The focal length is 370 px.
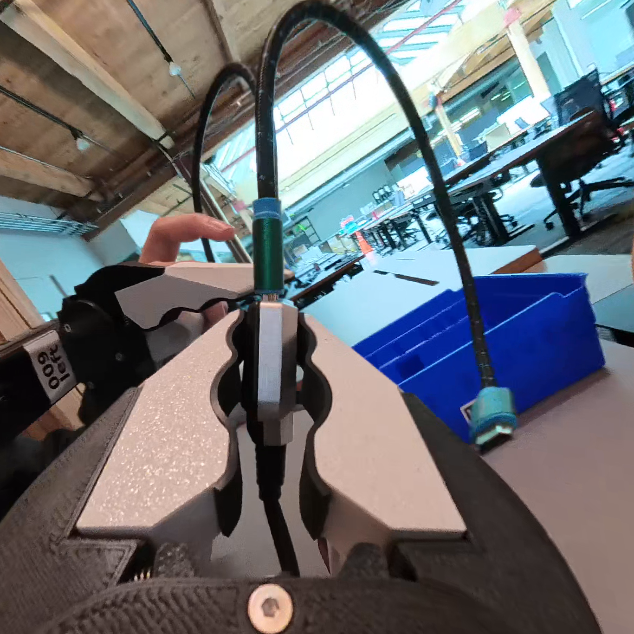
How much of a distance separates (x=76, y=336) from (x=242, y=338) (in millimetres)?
154

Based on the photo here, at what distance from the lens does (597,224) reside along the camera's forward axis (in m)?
3.194

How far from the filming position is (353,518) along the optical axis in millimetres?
65

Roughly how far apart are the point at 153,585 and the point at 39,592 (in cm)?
1.8

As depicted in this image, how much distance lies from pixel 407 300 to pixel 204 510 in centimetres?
97.1

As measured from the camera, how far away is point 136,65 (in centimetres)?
371.4

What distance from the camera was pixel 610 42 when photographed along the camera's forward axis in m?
5.155

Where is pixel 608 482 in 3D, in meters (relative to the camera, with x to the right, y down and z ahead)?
(0.213, 0.125, 0.298)

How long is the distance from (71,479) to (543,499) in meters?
0.351

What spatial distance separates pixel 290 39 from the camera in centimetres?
497.2

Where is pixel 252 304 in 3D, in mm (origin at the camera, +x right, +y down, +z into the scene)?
(-22, -3, 124)

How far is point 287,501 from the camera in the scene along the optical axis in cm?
47.2

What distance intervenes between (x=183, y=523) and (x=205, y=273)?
5.24 inches

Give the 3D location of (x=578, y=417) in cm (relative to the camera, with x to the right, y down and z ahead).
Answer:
(23.8, 9.7, 37.4)

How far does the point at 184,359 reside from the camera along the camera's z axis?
0.100 m

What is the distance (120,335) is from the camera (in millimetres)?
207

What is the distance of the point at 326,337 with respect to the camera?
117mm

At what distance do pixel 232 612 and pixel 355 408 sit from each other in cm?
5.0
